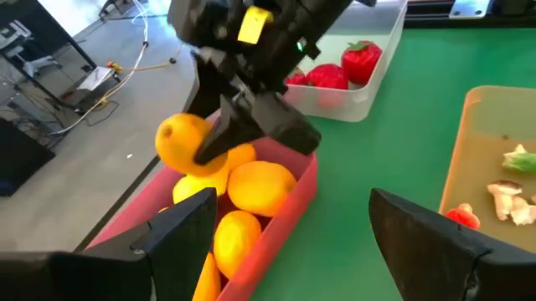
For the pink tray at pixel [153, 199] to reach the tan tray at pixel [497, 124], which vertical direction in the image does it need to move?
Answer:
up
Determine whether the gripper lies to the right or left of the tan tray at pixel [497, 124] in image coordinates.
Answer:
left
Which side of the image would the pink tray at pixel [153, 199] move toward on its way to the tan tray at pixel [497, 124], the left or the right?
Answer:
right
